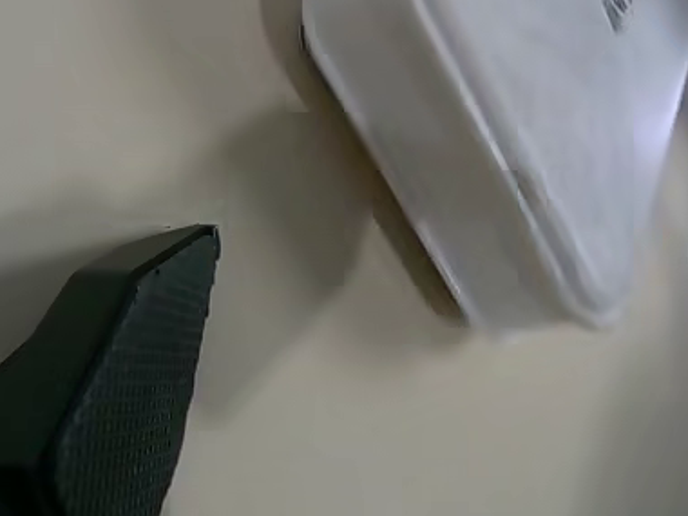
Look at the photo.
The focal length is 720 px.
- Relative to point (133, 200), how far back does point (430, 214) sit? Answer in a sentence.
- Relative to the camera, point (430, 214) is deeper than point (133, 200) by 0.023 meters.
- Relative to point (4, 258), how far back does point (366, 359) sit? Answer in a sentence.
- Relative to the camera, point (366, 359) is deeper than point (4, 258) by 0.037 meters.
- Say the depth of point (216, 125). Tell me briefly.
- The camera depth at point (216, 125) is 0.110 meters.
- Point (152, 131) is how far from the camera? Tell me briefly.
- Measured from the camera, point (152, 131) is 0.102 meters away.
